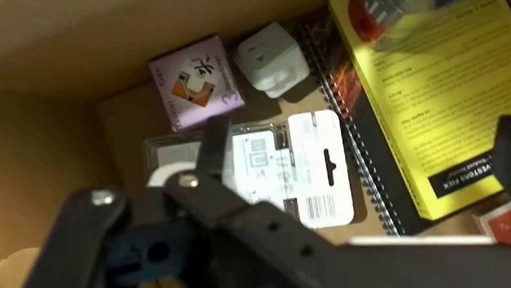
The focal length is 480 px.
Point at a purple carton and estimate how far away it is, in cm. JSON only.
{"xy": [192, 73], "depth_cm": 39.3}
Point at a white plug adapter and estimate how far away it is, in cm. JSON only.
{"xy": [268, 56], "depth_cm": 40.3}
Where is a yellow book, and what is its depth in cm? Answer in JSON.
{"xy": [459, 77], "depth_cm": 41.3}
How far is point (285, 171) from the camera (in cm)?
42.5
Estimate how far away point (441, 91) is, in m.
0.412
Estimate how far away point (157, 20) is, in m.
0.311
